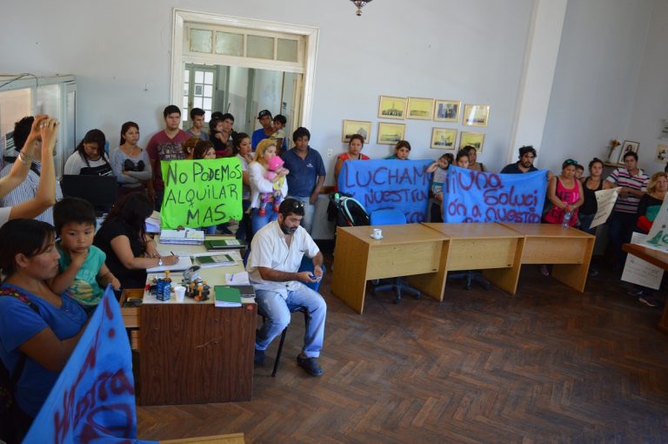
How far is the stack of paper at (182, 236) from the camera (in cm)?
452.9
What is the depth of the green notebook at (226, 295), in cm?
360.0
